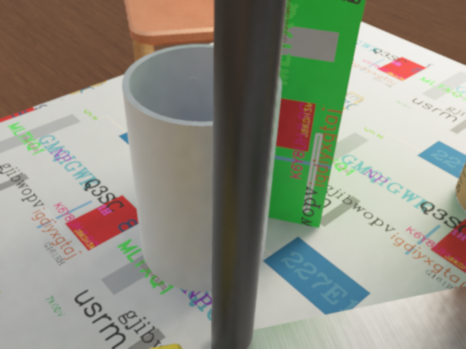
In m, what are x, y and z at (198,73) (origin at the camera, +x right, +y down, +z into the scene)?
(-0.018, -0.052, 0.267)

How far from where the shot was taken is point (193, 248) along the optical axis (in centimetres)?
25.3

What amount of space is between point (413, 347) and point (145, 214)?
142 mm

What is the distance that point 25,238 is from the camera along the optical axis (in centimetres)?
30.0

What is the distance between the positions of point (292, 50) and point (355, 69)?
0.792ft

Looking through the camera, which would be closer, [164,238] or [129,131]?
[129,131]

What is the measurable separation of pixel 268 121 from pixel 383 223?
0.616ft

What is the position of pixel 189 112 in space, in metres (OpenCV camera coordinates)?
(-0.024, -0.034, 0.282)

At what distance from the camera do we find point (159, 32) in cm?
104.8

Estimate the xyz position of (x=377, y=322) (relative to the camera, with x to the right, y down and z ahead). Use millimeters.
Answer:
(71, 72, 251)

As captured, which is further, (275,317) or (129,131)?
(275,317)

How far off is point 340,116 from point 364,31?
1.001ft

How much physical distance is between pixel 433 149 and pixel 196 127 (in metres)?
0.24

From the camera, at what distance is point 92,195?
33.0cm

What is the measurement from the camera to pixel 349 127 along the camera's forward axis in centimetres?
39.7

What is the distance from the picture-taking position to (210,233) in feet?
0.81

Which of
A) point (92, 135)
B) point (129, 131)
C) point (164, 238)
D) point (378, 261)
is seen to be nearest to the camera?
point (129, 131)

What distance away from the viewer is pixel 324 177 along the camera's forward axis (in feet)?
0.94

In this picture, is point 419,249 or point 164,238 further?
point 419,249

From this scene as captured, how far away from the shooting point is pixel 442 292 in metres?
0.27

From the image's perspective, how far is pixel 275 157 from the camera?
287 millimetres

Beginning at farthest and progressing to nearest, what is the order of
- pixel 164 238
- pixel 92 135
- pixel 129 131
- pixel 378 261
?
1. pixel 92 135
2. pixel 378 261
3. pixel 164 238
4. pixel 129 131

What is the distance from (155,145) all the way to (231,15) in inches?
3.75
